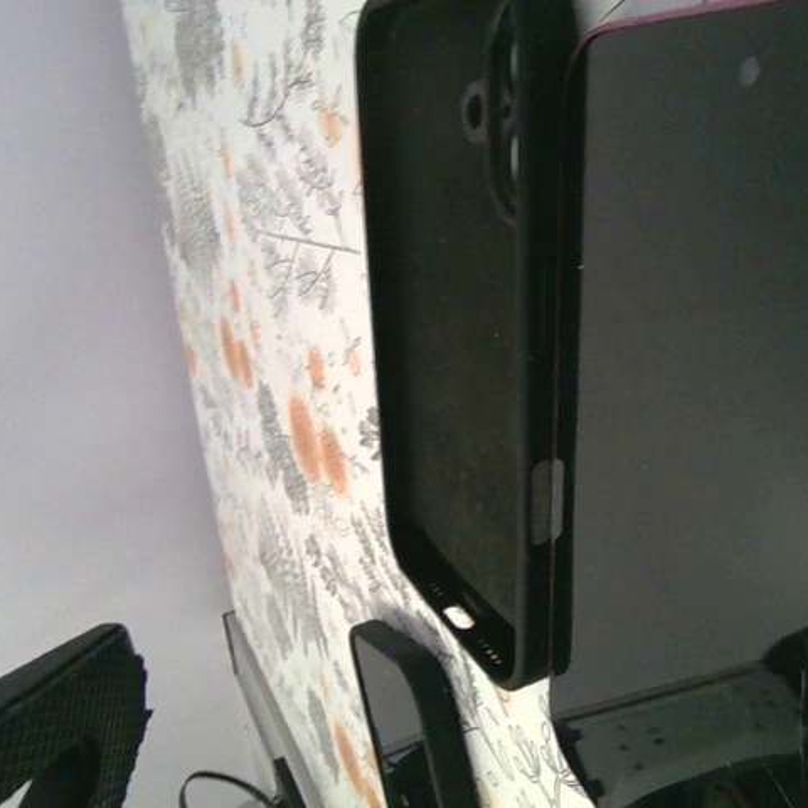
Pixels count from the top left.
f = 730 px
sideways move to the empty black phone case at (450, 337) (m; use signs: + is left):
0.015
the purple-rimmed phone at (753, 337) left/right of gripper:
right
forward distance from the gripper tips along the gripper's axis to the purple-rimmed phone at (753, 337) (m):
0.015
